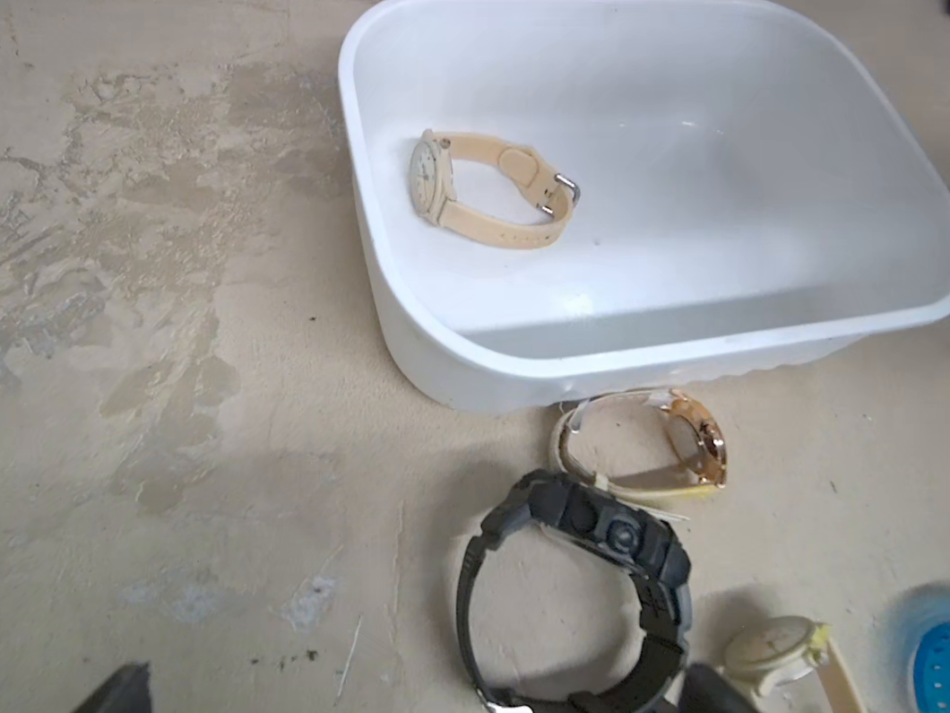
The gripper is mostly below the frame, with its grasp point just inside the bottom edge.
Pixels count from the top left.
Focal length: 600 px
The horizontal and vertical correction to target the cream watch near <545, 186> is 5.9cm right and 2.4cm up.
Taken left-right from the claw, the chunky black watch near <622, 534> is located 5.9cm right.
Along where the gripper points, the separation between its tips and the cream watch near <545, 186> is 21.9cm.
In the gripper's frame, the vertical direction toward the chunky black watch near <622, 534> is down.
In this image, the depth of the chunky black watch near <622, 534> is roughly 17.5cm.
